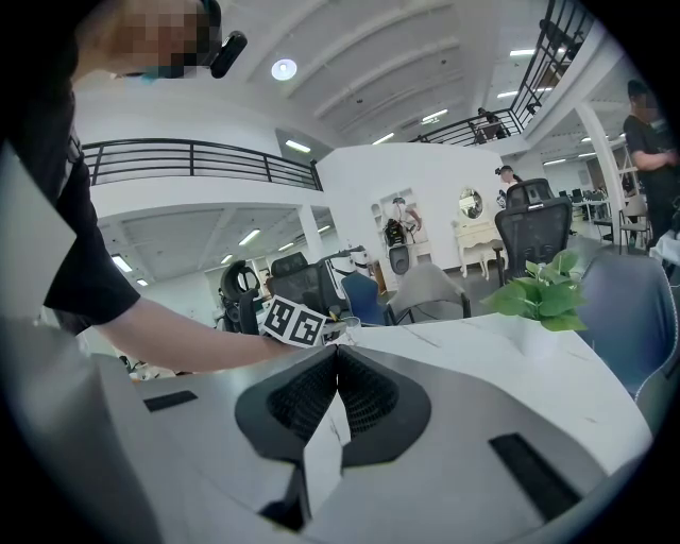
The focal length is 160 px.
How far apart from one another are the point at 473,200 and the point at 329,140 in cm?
491.5

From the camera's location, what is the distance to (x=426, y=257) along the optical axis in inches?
112.25

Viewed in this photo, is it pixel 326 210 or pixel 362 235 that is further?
pixel 326 210

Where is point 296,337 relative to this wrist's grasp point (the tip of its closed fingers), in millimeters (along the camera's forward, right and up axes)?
(135, -63, -57)

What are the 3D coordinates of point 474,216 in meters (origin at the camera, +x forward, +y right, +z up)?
(2.331, 2.412, 0.951)

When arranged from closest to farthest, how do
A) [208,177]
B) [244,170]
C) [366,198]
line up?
[208,177], [244,170], [366,198]

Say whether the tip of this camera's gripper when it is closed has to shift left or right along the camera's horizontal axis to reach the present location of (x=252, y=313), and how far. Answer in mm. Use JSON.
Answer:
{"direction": "left", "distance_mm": 316}

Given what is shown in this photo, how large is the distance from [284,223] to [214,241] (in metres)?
1.988

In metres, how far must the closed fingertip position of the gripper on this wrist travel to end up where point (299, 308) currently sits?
0.158

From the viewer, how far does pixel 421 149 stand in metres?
2.507

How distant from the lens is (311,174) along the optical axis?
3926 millimetres

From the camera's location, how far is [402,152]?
8.821 ft

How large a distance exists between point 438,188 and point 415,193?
0.433 m

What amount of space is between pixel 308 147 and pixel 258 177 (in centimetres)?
329.7

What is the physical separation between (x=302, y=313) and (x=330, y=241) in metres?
5.952

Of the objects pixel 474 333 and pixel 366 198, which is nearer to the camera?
pixel 474 333

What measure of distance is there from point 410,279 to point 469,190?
8.731 feet

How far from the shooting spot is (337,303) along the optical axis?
277.5 cm

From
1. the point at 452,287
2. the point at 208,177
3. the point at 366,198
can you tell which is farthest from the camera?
the point at 366,198

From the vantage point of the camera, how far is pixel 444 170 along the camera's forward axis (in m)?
2.408

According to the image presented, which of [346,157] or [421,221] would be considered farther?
[346,157]

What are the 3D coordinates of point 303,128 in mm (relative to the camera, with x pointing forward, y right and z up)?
(3770, -1104, 4152)

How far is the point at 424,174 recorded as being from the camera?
2593 millimetres

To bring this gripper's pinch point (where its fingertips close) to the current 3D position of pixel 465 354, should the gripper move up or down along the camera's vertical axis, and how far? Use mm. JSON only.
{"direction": "down", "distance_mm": 134}

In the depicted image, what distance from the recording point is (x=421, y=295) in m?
1.060

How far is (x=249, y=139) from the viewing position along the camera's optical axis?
2601 mm

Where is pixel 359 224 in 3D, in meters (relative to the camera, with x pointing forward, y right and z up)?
(3.482, 0.418, 0.981)
